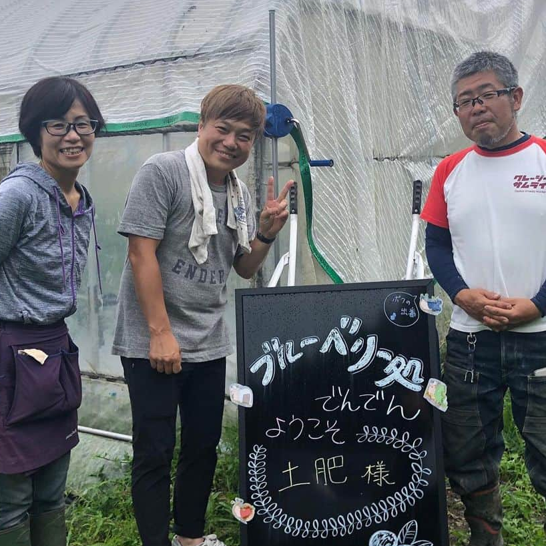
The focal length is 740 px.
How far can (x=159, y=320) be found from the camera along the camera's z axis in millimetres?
2505

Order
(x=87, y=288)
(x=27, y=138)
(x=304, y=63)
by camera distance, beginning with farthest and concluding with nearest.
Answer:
(x=87, y=288) → (x=304, y=63) → (x=27, y=138)

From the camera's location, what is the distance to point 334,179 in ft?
13.4

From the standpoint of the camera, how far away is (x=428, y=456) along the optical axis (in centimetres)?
265

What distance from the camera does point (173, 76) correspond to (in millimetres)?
4140

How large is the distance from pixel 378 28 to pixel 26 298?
3.13 m

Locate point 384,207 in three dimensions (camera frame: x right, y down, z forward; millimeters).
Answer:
(729, -426, 4830)

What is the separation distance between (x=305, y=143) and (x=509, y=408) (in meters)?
2.02

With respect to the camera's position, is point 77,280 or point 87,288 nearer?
point 77,280

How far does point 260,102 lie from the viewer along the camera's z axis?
265 cm

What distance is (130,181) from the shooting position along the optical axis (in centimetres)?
456

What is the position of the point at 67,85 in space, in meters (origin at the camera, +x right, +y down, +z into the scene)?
(-0.69, -0.63, 2.51)

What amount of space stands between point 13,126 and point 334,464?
11.1ft

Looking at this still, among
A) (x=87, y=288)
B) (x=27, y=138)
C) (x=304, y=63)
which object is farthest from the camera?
(x=87, y=288)

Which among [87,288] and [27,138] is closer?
[27,138]

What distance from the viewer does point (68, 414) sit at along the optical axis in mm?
2589

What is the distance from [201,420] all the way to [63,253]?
0.80 metres

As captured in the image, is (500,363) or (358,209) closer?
(500,363)

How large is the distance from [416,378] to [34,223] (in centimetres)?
143

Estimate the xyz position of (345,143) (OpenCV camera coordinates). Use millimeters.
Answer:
(412, -733, 4201)

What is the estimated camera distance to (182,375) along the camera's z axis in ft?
8.73

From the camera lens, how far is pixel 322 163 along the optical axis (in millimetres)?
3793

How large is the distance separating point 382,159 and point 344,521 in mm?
2727
